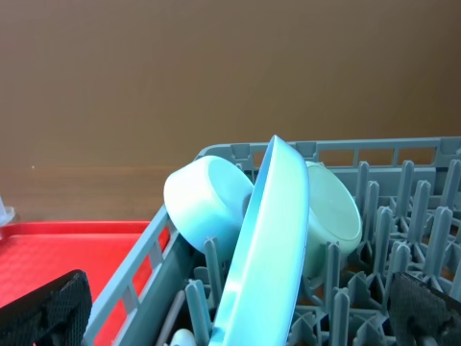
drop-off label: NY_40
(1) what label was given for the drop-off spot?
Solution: NY_40
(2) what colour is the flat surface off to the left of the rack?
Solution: bright red
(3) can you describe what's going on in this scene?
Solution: a dish rack with rows of prongs is holding a few pale dishes, including a curved one standing on its edge near the front. there's a red surface to the left and a plain brown backdrop behind. dark gripper tips poke in at the lower left and right corners.
(4) Which side of the fingers is the spot at <270, 231> on, and how far over? In cm, please.
Solution: It's 1.1 cm right.
(5) How far forward until the jaws are level with the spot at <270, 231>? In cm, please.
Solution: The spot at <270, 231>: 2.4 cm.
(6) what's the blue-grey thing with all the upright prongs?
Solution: a dish rack
